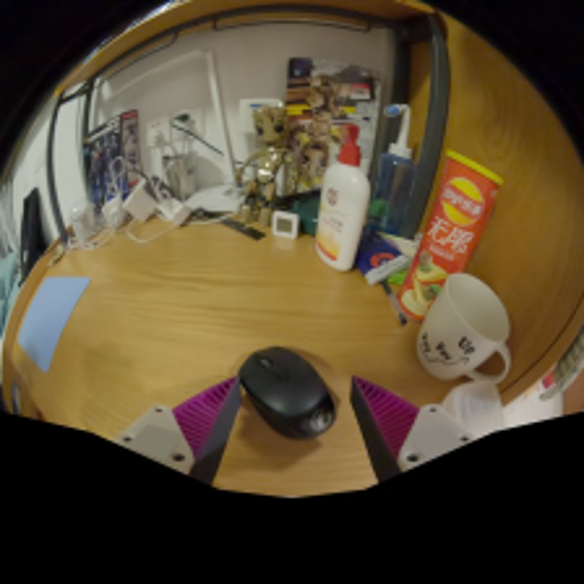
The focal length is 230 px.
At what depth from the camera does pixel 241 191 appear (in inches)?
17.69

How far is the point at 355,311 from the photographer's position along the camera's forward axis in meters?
0.277

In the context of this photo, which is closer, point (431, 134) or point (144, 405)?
point (144, 405)

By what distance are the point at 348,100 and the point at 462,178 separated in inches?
12.99

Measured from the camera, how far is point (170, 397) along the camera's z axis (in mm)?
184

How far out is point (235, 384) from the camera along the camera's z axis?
0.463ft

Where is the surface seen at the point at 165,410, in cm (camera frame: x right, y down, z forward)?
(-6.6, 6.2, 9.2)

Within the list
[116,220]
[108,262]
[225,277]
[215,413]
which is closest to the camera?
[215,413]

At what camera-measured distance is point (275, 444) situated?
0.538 feet

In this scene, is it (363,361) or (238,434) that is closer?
(238,434)

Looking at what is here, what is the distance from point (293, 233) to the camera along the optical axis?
0.379 meters

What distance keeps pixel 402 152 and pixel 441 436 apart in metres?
0.398

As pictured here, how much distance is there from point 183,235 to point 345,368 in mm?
360

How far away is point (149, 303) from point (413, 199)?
45.0cm

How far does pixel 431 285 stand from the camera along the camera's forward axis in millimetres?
228

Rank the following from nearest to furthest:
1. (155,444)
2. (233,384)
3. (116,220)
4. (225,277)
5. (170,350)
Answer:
(155,444) → (233,384) → (170,350) → (225,277) → (116,220)

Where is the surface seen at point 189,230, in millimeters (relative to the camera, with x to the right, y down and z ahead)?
(-201, -118, 400)

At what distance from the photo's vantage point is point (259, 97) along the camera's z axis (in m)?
0.349

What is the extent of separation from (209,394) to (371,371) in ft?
0.542

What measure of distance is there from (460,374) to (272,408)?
8.01 inches

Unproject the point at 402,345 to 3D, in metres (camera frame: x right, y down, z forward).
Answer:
(0.130, 0.064, 0.241)

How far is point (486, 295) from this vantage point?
0.189m

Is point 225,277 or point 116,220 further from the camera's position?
point 116,220
